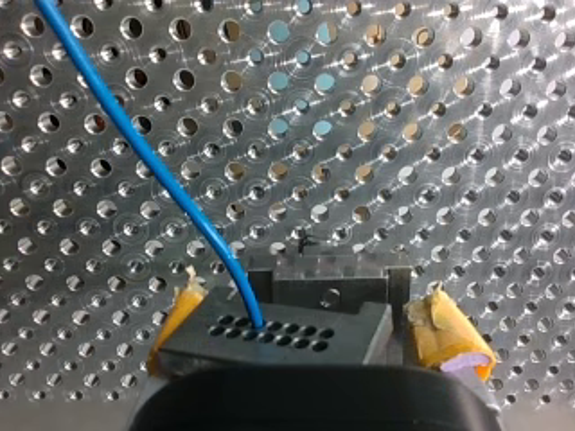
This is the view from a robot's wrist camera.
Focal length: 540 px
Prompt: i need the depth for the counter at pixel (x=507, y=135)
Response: 24.2cm

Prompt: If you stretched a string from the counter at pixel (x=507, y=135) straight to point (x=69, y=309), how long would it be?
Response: 23.0cm

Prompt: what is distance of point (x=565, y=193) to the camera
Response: 25.2cm

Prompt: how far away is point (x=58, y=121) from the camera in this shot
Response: 24.7cm

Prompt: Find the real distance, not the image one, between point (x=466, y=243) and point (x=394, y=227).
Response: 3.7cm

